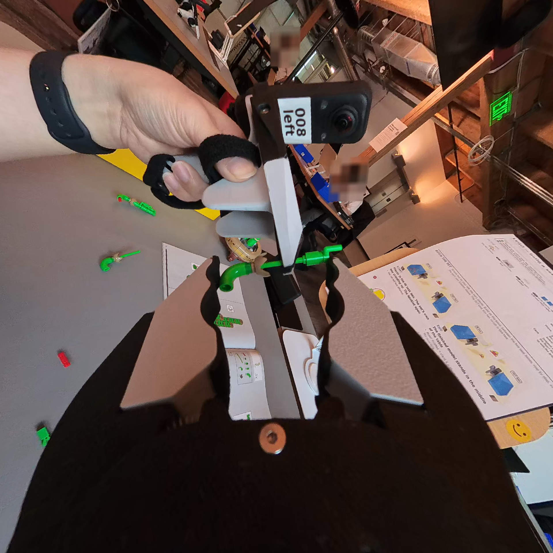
camera-to-printed task sheet near (478, 314) distance (centimeters)	38.4
camera depth of the grey table near (60, 269) (centimeters)	27.6
d_depth(the red brick near (64, 358), the stem near (271, 264)) (centimeters)	9.6
camera range to the thicker green connector near (316, 257) (centimeters)	13.4
